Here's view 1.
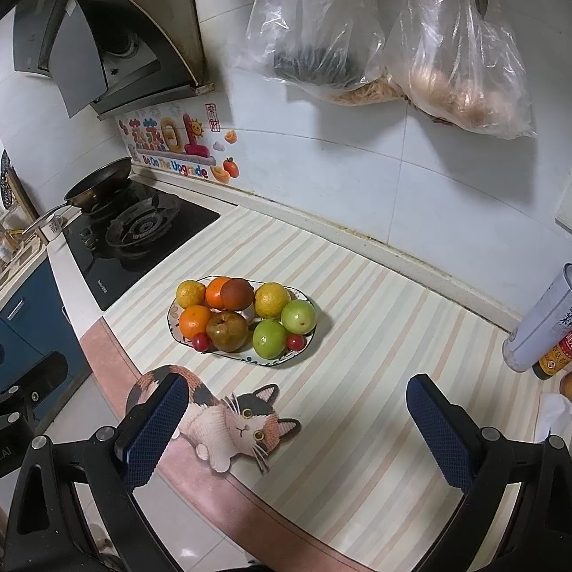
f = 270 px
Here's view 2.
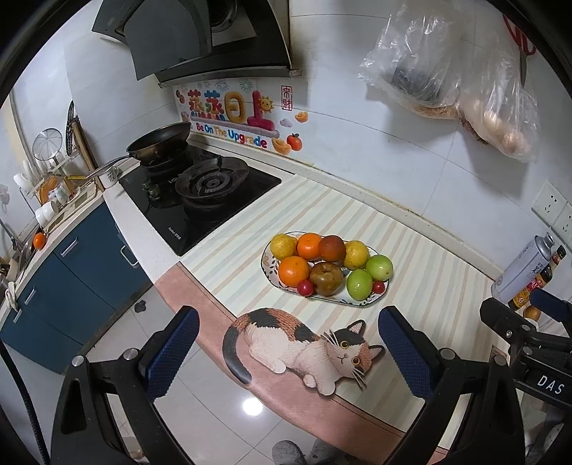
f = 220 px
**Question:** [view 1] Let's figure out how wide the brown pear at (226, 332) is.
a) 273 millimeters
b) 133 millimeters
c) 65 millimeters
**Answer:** c

